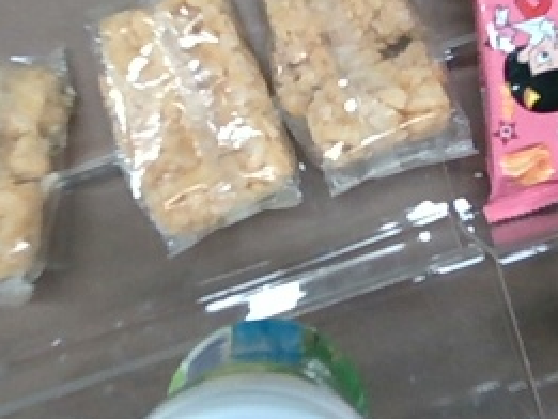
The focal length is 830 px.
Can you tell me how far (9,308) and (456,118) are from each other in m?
0.233

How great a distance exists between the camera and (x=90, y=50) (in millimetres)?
395

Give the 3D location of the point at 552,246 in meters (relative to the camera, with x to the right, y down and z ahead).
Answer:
(0.134, 0.018, 0.397)

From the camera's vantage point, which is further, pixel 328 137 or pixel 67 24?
pixel 67 24

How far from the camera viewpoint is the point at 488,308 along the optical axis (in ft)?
1.312

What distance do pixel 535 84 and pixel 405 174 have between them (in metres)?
0.086

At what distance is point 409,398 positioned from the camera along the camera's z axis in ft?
1.330

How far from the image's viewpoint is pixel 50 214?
0.364 metres

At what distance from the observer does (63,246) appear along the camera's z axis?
15.90 inches

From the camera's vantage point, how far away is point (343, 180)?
348mm

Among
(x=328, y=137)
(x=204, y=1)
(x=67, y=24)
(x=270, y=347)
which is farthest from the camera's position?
(x=67, y=24)

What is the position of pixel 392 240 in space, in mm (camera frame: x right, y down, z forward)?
(55, 15, 397)

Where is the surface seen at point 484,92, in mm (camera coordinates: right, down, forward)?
(85, -48, 337)

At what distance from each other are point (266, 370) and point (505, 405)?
11.25 inches

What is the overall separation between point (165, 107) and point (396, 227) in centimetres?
12.3

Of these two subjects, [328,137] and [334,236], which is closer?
[328,137]

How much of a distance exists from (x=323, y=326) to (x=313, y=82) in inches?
4.83

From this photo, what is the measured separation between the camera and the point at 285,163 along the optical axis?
343mm

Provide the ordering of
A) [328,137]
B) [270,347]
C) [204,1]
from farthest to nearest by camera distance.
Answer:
1. [204,1]
2. [328,137]
3. [270,347]

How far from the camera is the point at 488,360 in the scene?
40.3cm

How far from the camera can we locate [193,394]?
13.9cm

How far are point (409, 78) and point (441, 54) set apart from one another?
0.093 feet

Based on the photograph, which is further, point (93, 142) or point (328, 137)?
point (93, 142)
